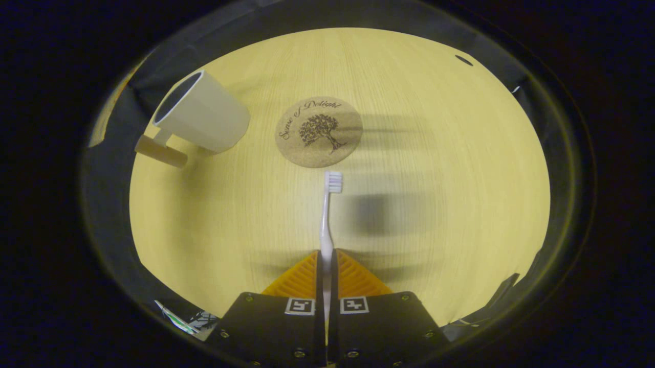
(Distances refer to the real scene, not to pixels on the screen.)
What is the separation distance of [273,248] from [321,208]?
63 millimetres

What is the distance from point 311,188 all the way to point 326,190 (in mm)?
13

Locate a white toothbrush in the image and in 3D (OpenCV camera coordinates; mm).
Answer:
[325, 236], at (-2, 46, 136)

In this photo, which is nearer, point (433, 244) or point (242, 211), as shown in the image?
point (433, 244)

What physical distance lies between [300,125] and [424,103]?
0.147 m

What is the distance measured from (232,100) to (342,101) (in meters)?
0.115

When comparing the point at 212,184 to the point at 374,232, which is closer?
the point at 374,232

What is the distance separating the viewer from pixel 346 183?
0.462 ft

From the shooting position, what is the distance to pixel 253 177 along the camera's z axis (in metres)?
0.152

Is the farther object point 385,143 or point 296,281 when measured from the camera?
point 385,143

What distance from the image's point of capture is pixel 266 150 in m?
0.154

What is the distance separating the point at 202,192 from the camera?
158mm

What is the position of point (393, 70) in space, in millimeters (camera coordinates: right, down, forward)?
(92, -188, 158)

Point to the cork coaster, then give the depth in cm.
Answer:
(320, 132), 14.6 cm

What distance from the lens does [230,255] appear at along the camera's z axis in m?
0.144

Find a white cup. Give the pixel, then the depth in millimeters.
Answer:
[202,113], 93 millimeters

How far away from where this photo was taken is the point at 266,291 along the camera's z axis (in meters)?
0.078

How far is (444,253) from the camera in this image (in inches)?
4.72

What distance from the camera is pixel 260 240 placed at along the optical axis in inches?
5.60

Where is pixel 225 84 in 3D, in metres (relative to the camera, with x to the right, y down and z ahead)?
(-0.190, -0.221, 0.199)
